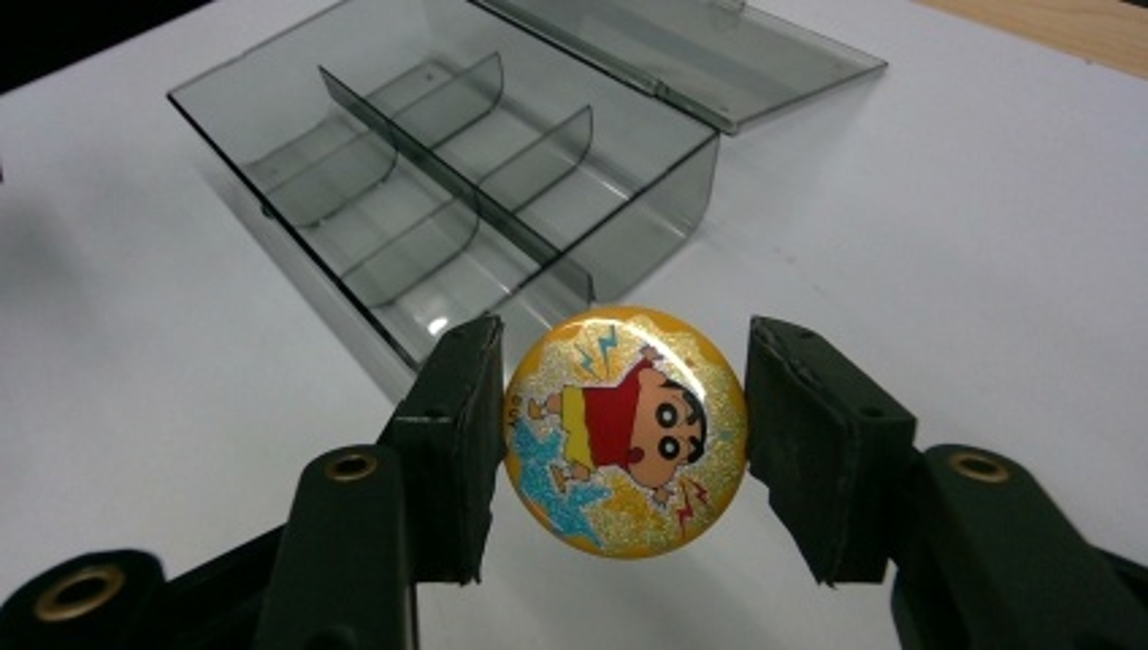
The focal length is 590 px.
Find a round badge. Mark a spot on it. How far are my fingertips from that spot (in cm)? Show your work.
Where the fingertips would meet: pixel (619, 358), depth: about 11.2 cm
Round badge: pixel (626, 434), depth: about 8.9 cm
Forward = object depth - fingertip depth = 8.9 - 11.2 = -2.3 cm
Right of the fingertips: about -0.1 cm
Down from the fingertips: about 1.0 cm
Total distance = sqrt(forward^2 + right^2 + down^2) = sqrt((-2.3)^2 + (-0.1)^2 + 1.0^2) = 2.5 cm
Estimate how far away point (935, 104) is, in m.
0.252
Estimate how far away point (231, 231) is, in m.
0.252
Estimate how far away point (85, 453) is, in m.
0.198
